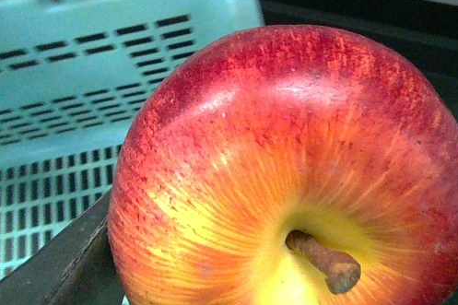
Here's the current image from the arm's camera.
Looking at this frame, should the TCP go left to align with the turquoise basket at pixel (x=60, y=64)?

Yes

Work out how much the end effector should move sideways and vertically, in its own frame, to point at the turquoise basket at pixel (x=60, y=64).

15.7 cm to the left, 4.5 cm down

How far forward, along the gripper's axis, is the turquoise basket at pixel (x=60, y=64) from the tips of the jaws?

Approximately 18.6 cm

